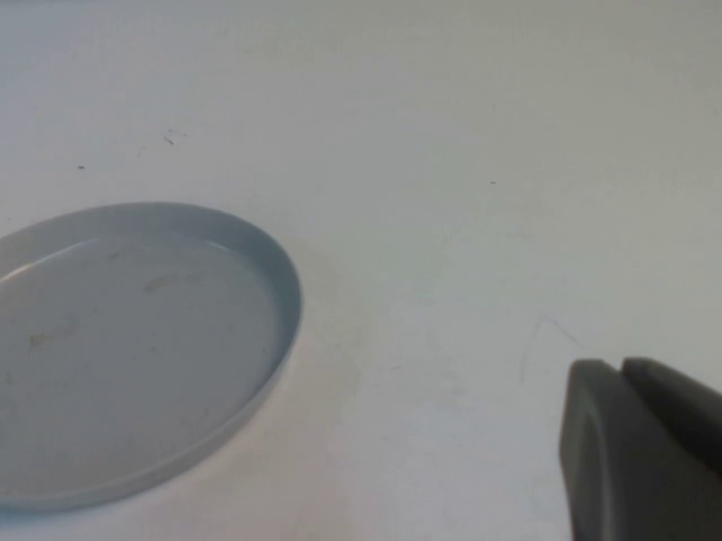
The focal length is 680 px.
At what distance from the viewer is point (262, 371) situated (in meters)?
0.293

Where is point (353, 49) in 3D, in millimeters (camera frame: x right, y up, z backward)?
(2, 187, -554)

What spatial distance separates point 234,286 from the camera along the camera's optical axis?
0.337m

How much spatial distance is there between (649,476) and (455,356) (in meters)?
0.219

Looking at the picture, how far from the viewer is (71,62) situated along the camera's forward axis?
0.545 metres

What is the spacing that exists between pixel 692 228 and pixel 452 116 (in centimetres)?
17.2

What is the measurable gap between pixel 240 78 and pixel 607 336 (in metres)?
0.342

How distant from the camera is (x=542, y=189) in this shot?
1.293ft

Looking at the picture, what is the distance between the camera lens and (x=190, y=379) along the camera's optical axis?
292 millimetres

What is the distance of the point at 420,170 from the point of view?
41.4cm

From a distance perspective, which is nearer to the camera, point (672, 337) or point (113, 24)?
point (672, 337)

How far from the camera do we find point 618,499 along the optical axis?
0.074 m

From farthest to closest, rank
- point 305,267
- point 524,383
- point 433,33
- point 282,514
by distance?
1. point 433,33
2. point 305,267
3. point 524,383
4. point 282,514

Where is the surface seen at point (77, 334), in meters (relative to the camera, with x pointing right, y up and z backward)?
(-0.127, -0.026, -0.317)

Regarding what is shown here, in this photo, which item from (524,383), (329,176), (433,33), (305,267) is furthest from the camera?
(433,33)

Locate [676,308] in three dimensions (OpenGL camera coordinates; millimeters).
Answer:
(150, -14, -317)

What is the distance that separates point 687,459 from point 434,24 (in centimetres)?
56.2

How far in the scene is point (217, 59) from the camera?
0.545 m

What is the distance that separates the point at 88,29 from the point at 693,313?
533 millimetres

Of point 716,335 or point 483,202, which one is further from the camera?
point 483,202

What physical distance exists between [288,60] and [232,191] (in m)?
0.185

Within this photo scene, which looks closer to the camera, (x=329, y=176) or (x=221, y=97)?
(x=329, y=176)

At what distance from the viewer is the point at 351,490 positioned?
9.84 inches
